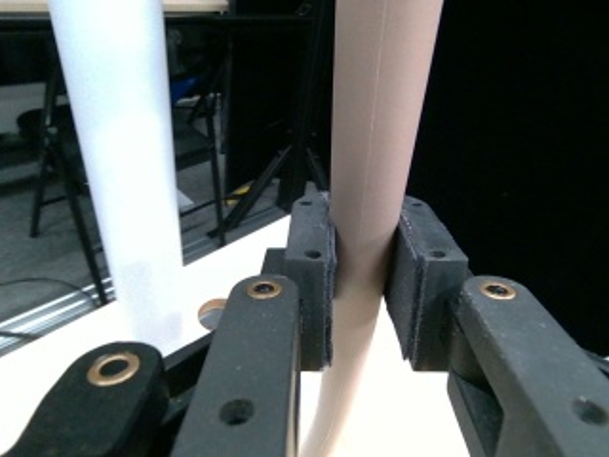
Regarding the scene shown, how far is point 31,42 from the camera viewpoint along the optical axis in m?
1.61

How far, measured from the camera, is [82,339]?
0.41 meters

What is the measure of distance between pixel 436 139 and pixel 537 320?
125.2 cm

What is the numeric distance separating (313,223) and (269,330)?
0.04 metres

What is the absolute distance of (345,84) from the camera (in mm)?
73

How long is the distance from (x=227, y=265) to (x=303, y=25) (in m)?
1.06

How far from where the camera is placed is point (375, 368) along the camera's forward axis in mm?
430

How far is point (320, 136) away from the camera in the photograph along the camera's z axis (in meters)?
1.54

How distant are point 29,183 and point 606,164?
1910mm

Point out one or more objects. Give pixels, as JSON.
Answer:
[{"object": "utensil stand", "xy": [117, 151]}]

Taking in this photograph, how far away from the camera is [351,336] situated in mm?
112

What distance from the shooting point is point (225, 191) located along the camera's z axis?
1.58 m

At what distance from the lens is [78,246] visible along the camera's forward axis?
1.41 meters

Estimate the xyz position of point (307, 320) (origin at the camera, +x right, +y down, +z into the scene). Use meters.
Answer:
(0.001, 0.019, 0.084)

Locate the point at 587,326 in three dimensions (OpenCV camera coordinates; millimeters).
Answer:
(790, 274, 1100)

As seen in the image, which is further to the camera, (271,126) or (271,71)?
(271,126)

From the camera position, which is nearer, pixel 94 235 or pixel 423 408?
pixel 423 408

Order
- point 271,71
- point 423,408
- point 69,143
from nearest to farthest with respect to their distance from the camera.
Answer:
point 423,408
point 69,143
point 271,71
